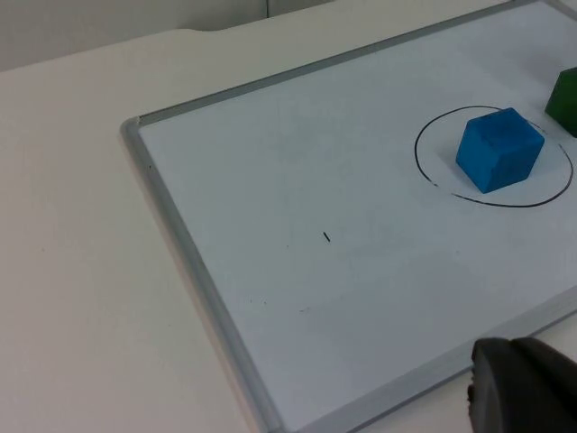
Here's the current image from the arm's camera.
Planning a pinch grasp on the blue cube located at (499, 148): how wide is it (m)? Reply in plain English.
Edge to edge, the blue cube located at (499, 148) spans 0.078 m.
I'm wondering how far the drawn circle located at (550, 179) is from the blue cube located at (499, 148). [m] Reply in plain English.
The drawn circle located at (550, 179) lies at a distance from the blue cube located at (499, 148) of about 0.081 m.
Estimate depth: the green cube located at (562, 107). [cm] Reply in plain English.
The green cube located at (562, 107) lies at roughly 56.4 cm from the camera.
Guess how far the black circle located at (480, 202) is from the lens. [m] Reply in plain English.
In camera coordinates, the black circle located at (480, 202) has a depth of 0.507 m.
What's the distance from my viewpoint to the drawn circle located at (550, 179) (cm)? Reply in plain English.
The camera sees the drawn circle located at (550, 179) at a depth of 52.4 cm.
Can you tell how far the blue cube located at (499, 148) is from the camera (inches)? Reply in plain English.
The camera is separated from the blue cube located at (499, 148) by 18.9 in.
